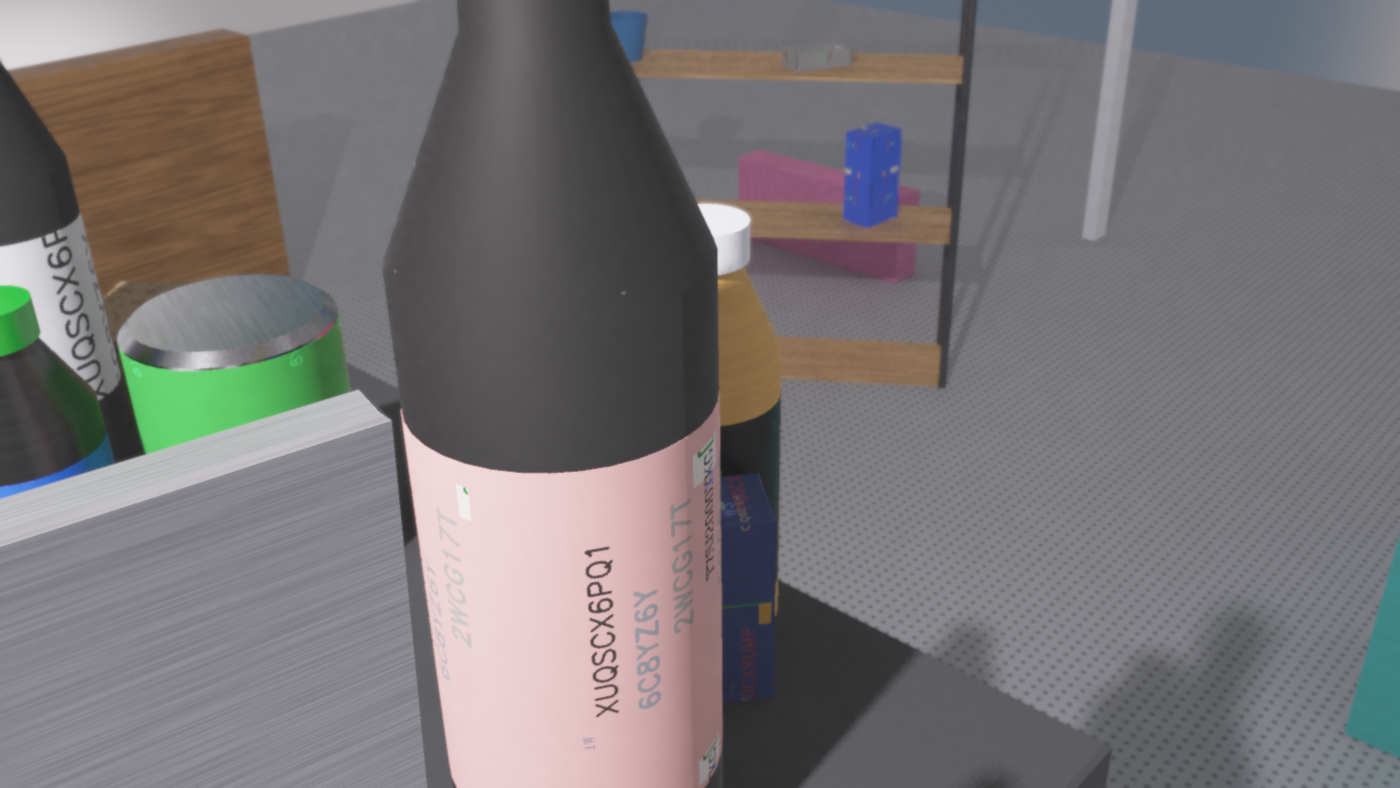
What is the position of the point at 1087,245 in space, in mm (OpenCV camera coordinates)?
(921, -353, 3128)

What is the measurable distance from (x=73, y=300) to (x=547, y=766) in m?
0.328

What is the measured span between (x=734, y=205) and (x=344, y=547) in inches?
94.99

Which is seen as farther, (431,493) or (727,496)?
(727,496)

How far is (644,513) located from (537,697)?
0.055 meters

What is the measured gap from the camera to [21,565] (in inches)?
5.43

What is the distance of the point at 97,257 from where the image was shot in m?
2.532

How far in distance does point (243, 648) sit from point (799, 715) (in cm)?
29.8

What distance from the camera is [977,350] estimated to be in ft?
8.651

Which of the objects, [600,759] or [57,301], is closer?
[600,759]

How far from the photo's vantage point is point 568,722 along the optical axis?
31.6cm

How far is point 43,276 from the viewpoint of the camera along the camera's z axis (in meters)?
0.519

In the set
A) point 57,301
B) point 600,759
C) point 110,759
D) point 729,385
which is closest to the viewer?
point 110,759

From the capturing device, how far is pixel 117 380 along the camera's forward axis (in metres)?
0.567

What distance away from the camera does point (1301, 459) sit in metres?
2.246

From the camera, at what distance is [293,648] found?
0.543 ft

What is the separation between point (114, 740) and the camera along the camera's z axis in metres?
0.156

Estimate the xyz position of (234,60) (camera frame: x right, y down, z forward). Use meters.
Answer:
(-0.925, -0.663, 2.616)

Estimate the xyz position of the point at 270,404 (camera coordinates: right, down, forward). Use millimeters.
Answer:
(-145, 4, 444)

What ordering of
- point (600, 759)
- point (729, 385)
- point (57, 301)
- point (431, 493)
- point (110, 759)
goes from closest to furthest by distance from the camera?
point (110, 759) < point (431, 493) < point (600, 759) < point (729, 385) < point (57, 301)

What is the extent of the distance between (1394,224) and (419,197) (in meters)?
3.448

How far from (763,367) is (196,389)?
0.187m

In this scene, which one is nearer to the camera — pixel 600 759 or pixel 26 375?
pixel 600 759
